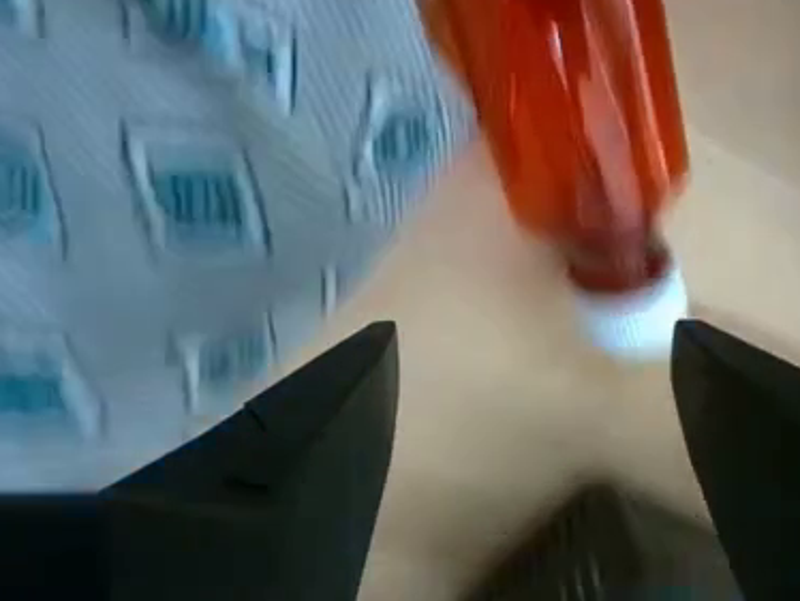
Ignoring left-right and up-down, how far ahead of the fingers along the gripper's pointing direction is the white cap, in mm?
53 millimetres forward.
